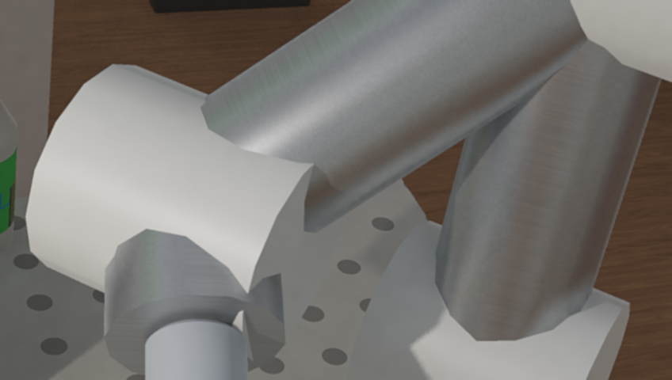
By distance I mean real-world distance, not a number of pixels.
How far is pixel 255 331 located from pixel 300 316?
0.220 feet

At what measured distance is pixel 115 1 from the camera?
294.8cm

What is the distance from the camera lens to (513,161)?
0.727 m

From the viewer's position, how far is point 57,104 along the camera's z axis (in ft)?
8.639

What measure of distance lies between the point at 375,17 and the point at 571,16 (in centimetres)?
8.5

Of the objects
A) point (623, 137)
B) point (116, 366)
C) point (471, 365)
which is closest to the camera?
point (623, 137)

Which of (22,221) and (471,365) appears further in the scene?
(22,221)

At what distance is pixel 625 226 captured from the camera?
2.588 metres

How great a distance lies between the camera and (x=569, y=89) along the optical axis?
0.701 metres

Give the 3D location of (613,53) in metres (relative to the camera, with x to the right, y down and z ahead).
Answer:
(0.122, -0.060, 0.689)

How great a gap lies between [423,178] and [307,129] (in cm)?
193.4

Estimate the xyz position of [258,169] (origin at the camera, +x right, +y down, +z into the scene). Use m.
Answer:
(-0.034, -0.009, 0.686)

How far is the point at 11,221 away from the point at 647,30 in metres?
0.480

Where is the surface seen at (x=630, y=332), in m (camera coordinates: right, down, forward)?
(0.443, 0.214, 2.360)

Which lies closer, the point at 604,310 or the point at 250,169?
the point at 250,169

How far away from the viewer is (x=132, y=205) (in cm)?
69.0

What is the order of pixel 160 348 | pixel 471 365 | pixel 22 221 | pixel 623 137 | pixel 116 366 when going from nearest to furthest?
pixel 160 348, pixel 623 137, pixel 471 365, pixel 116 366, pixel 22 221

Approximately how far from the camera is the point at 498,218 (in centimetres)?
74.1

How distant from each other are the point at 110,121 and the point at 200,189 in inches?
2.22

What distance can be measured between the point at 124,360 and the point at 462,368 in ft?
0.559

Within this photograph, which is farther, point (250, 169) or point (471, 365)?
point (471, 365)

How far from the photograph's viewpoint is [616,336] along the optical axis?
811 mm

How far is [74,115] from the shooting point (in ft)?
2.319
